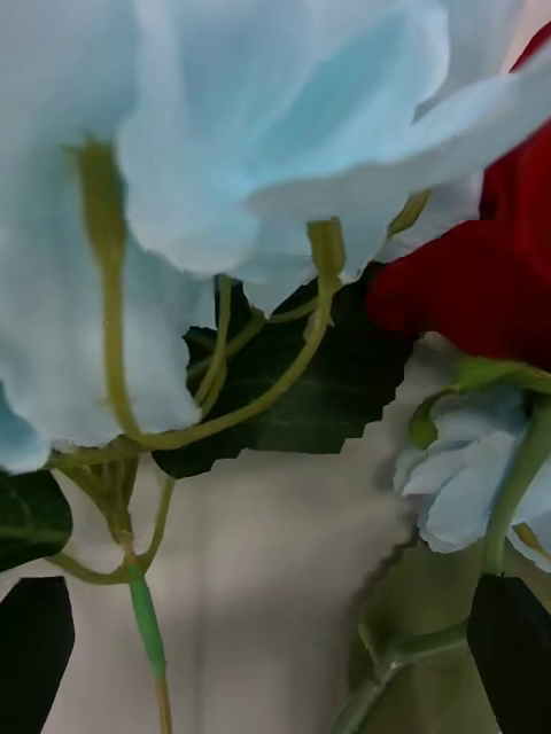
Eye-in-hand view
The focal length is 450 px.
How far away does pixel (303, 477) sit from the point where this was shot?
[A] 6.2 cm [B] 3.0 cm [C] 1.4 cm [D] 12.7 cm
D
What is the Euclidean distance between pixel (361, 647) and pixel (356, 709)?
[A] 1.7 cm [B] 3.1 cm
A
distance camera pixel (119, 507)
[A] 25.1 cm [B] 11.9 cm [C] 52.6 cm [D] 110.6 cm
B
